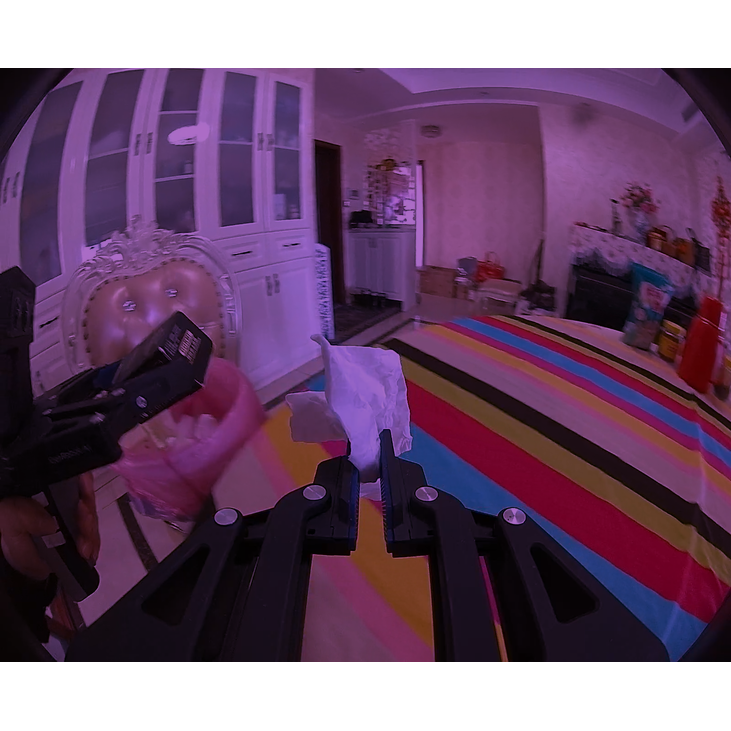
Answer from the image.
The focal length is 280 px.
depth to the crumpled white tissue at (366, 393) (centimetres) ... 12.0
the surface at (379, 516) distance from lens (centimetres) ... 21.4
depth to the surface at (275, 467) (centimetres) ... 26.4
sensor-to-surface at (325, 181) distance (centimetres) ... 269.1
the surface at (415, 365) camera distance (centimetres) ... 45.0
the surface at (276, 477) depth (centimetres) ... 25.2
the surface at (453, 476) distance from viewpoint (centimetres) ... 25.0
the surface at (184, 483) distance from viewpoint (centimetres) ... 24.3
